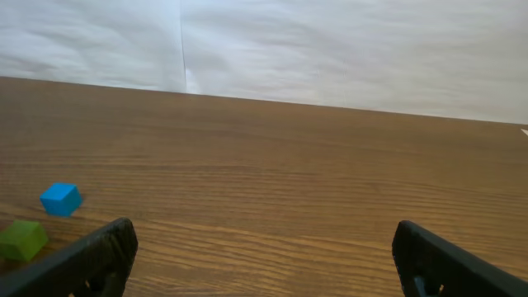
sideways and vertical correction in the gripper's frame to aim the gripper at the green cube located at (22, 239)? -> 9.0 inches left, 4.7 inches down
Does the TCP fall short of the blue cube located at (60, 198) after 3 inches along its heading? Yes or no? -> Yes
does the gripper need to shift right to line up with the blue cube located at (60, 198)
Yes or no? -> No
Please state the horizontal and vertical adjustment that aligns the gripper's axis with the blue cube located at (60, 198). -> 9.0 inches left, 4.5 inches down
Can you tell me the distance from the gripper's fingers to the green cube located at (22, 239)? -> ~11.0 inches
